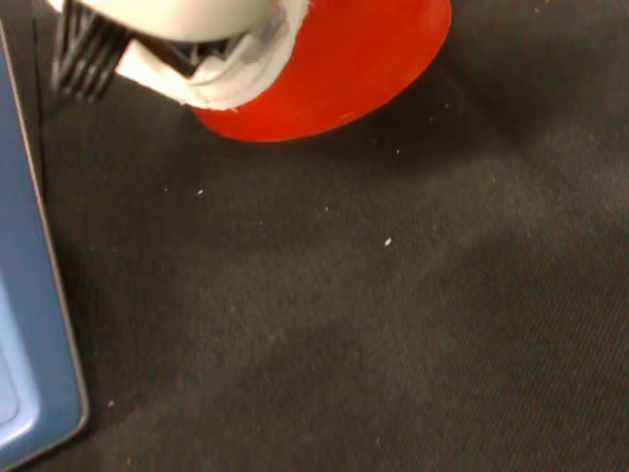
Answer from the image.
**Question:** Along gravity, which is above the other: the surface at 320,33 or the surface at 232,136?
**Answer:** The surface at 320,33.

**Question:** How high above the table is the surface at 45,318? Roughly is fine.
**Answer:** 1 inch.

